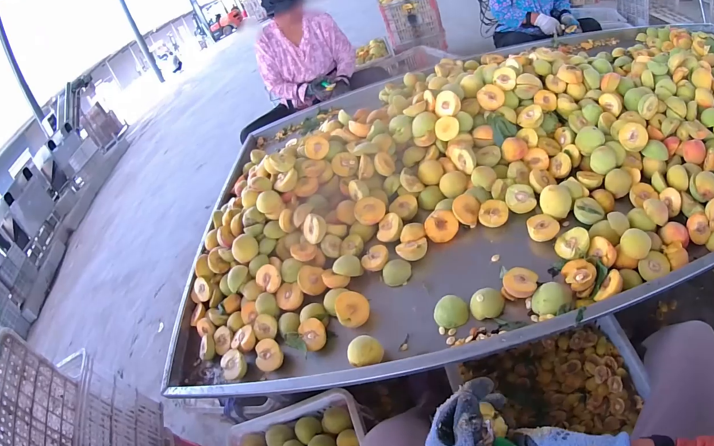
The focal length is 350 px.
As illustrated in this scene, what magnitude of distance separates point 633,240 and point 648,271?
61 mm

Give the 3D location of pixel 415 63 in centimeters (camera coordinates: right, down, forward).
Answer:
(30.4, -91.3, 185.6)

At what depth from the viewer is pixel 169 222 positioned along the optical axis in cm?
235.4

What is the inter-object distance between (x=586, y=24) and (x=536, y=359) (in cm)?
160.0

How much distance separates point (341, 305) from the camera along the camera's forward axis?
64.0 cm

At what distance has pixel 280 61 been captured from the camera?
1475 mm

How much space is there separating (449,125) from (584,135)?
12.50 inches

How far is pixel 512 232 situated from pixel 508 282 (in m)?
0.144

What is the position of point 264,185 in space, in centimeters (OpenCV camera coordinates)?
(-22.9, -9.0, 84.3)

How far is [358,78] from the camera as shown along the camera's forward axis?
4.731 ft

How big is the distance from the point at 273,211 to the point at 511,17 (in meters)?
1.404

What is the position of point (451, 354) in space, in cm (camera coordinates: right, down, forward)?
(14.6, 21.3, 52.8)

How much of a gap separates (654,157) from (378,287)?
2.166 ft

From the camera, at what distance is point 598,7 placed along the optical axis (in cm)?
150.7

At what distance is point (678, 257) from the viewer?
0.409 m

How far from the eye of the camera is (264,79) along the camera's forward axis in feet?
4.908

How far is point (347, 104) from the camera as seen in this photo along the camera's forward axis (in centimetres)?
136.8

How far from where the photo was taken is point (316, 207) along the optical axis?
86.6 centimetres
